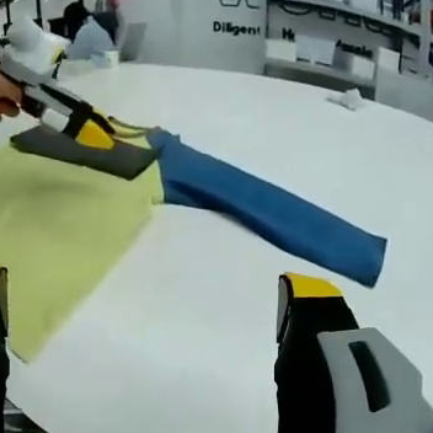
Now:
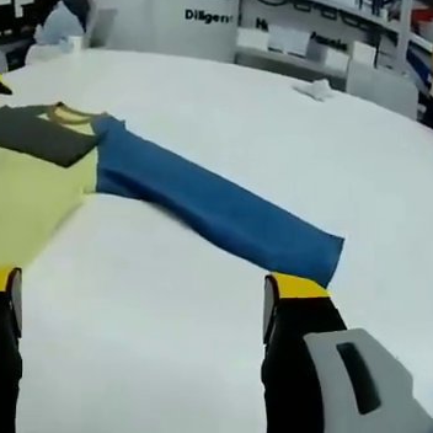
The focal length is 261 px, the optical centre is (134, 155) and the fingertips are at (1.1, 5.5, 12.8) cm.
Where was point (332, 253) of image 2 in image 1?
[377, 253]
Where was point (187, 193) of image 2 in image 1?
[250, 202]
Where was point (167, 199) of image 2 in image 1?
[233, 208]
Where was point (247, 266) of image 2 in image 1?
[308, 266]
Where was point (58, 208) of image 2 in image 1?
[129, 218]
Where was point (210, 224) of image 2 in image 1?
[274, 230]
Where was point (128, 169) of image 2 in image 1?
[192, 180]
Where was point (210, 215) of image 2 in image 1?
[273, 222]
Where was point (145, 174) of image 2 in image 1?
[209, 184]
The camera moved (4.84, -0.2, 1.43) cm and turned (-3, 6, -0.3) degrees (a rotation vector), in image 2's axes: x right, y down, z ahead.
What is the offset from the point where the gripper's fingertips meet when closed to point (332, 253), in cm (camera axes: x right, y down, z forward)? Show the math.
In image 1: (377, 253)
Lens distortion: too large to triangulate
Depth by eye ≈ 20.6 cm
Right of the camera ≈ 21.3 cm
Down from the camera ≈ 10.6 cm
From the fingertips = (right, down, depth) − fingertips = (21.3, 10.6, 20.6) − (1.1, 5.5, 12.8) = (20.2, 5.1, 7.8) cm
Between the fingers? no
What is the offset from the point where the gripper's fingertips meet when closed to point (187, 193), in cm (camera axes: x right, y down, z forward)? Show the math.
In image 1: (250, 202)
Lens distortion: too large to triangulate
Depth by eye ≈ 30.1 cm
Right of the camera = (x − centre x) × depth / focal length = (187 − 134) × 30.1 / 261 = 6.1 cm
Down from the camera = (y − centre y) × depth / focal length = (193 − 155) × 30.1 / 261 = 4.4 cm
From the fingertips = (right, down, depth) − fingertips = (6.1, 4.4, 30.1) − (1.1, 5.5, 12.8) = (5.0, -1.1, 17.3) cm
Between the fingers? no
